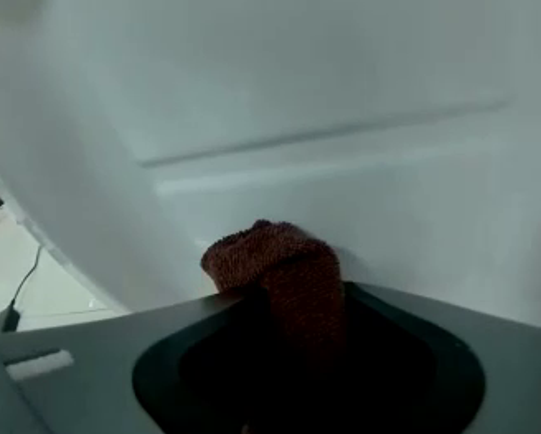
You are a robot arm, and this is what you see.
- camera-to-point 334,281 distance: 0.09 meters
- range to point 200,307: 0.09 meters
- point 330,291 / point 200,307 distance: 0.05 meters
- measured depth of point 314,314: 0.09 meters
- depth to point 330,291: 0.09 meters
